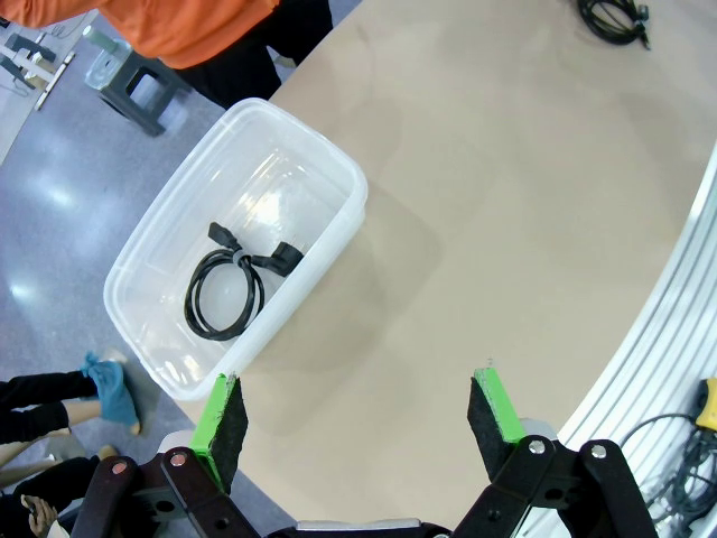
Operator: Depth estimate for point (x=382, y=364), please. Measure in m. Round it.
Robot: 0.49 m.
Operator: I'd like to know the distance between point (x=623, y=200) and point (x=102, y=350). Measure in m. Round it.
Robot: About 2.01 m apart.
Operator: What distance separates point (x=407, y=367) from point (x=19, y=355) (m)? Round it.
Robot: I get 2.50 m.
